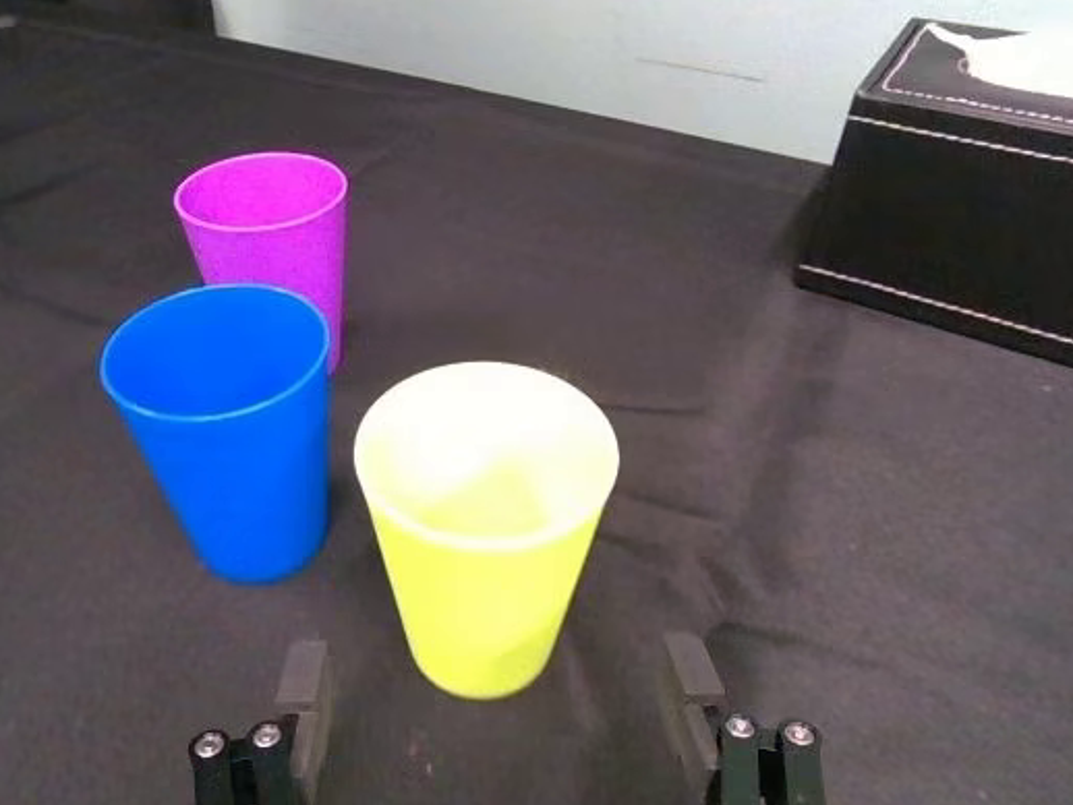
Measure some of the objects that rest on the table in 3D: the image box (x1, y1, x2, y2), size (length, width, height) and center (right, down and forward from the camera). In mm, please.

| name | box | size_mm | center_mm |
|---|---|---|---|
| yellow cup | [354, 362, 619, 699] | [60, 60, 85] | [-15, 42, 222] |
| blue cup | [99, 284, 329, 584] | [64, 61, 83] | [-93, 15, 247] |

